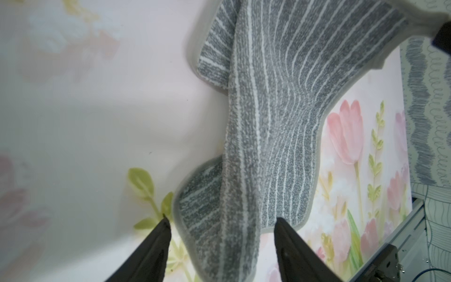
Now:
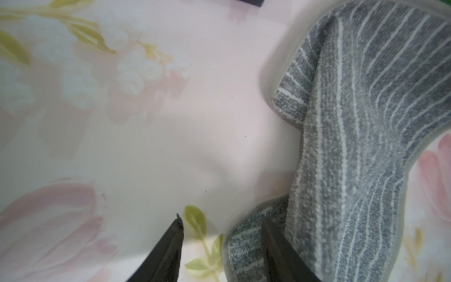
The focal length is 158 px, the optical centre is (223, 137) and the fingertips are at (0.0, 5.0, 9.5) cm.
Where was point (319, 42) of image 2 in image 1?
[236, 11]
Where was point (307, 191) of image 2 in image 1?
[232, 142]
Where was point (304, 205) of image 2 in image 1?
[231, 154]
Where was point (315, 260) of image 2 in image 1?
[241, 192]
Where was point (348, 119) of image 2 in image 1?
[259, 78]
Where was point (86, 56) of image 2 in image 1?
out of view
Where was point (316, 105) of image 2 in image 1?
[234, 69]
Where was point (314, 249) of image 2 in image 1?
[240, 185]
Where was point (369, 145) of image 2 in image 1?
[279, 98]
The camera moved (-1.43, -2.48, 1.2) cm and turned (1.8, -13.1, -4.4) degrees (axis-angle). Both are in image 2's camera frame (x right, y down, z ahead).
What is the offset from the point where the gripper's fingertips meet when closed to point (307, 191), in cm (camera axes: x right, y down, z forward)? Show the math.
In image 1: (232, 142)
Lens distortion: small
Without the rotation = (232, 142) rotated by (-1.8, 13.1, 4.4) degrees = (269, 149)
Shift in y = 149 - 191 = -42 px
Pixels from centre = 149 - 137 = 12 px
Depth = (focal length * move down - pixels from centre * move ahead) / shift = (158 * (-2.48) - 12 * 1.2) / (-42) = (-391.84 - 14.4) / (-42) = -406.24 / (-42) = 9.7 cm
Right of the camera: about 5.2 cm
Down from the camera: about 3.1 cm
From the fingertips = (right, down, depth) - fingertips = (5.2, 3.1, 9.7) - (0.0, 5.0, 9.5) = (5.2, -1.9, 0.2) cm
Is that point where the fingertips would close? no
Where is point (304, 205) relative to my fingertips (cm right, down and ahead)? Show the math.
In image 1: (231, 154)
Lens distortion: small
Without the rotation = (231, 154) rotated by (-1.8, 13.1, 4.4) degrees = (267, 162)
Shift in y = 162 - 205 = -43 px
Pixels from centre = 162 - 137 = 25 px
Depth = (focal length * move down - pixels from centre * move ahead) / shift = (158 * (-2.48) - 25 * 1.2) / (-43) = (-391.84 - 30) / (-43) = -421.84 / (-43) = 9.8 cm
Right of the camera: about 5.0 cm
Down from the camera: about 3.9 cm
From the fingertips = (right, down, depth) - fingertips = (5.0, 3.9, 9.8) - (0.0, 5.0, 9.5) = (5.0, -1.1, 0.3) cm
Is that point where the fingertips would close? no
